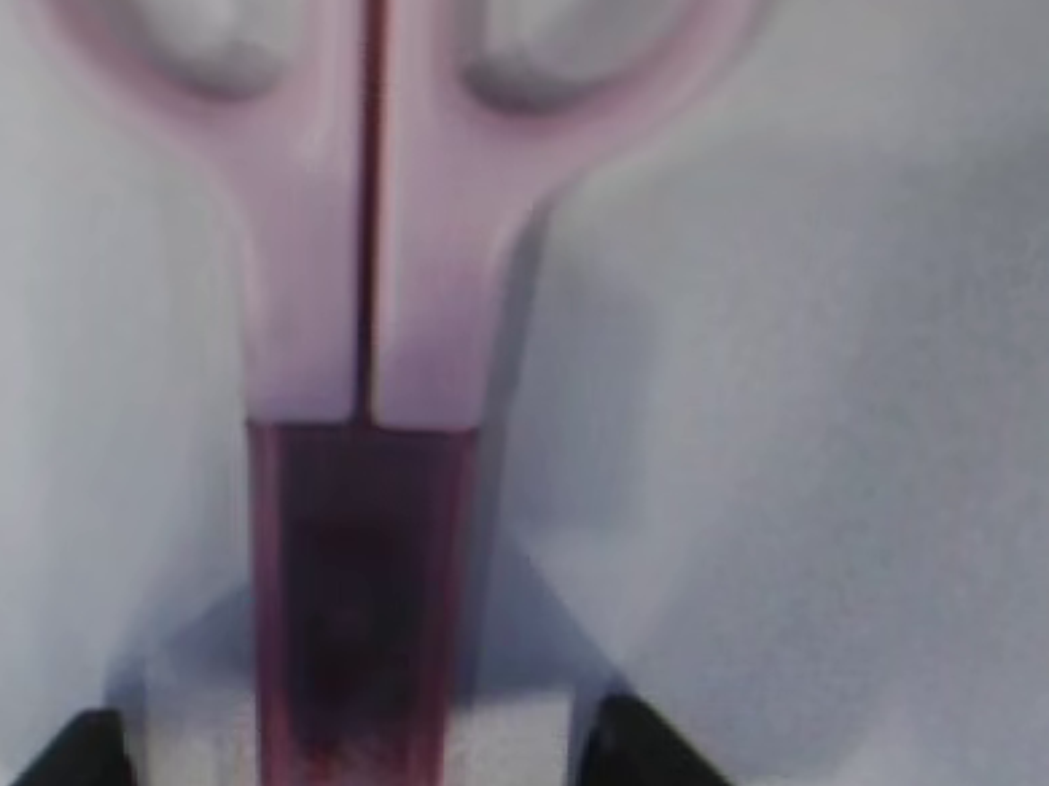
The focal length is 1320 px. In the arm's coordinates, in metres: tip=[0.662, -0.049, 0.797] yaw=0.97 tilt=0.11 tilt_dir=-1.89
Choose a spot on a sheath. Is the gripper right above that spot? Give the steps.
Sheath: pixel (359, 682)
Going straight down, the gripper lands at: (350, 743)
Offset right in the picture ~ 0.001 m
Offset up in the picture ~ 0.011 m
Picture right, in the arm's axes = (cos(yaw), sin(yaw)) = (cos(0.97), sin(0.97)) = (0.565, 0.825)
Picture up, in the arm's axes = (-sin(yaw), cos(yaw)) = (-0.825, 0.565)
Move = offset right * picture right + offset up * picture up = 0.001 * (0.565, 0.825) + 0.011 * (-0.825, 0.565) = (-0.009, 0.007) m
Target = tip + move = (0.662, -0.049) + (-0.009, 0.007) = (0.653, -0.042) m
Distance to move = sqrt((-0.009)**2 + 0.007**2) = 0.011 m
Lined up (within 0.02 m)? 0.011 < 0.02, so yes
